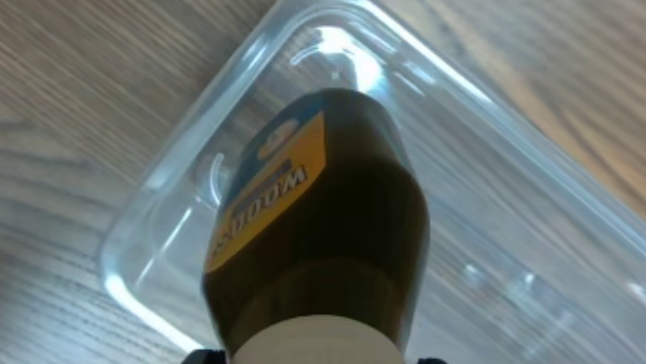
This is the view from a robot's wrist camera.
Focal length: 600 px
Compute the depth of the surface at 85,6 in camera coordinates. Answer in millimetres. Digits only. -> 267
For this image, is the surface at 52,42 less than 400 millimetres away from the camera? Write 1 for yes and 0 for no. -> 1
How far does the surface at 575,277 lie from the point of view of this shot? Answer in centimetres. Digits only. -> 31
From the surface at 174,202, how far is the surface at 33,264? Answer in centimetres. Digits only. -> 8
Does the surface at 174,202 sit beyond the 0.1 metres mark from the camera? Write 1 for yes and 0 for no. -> 1
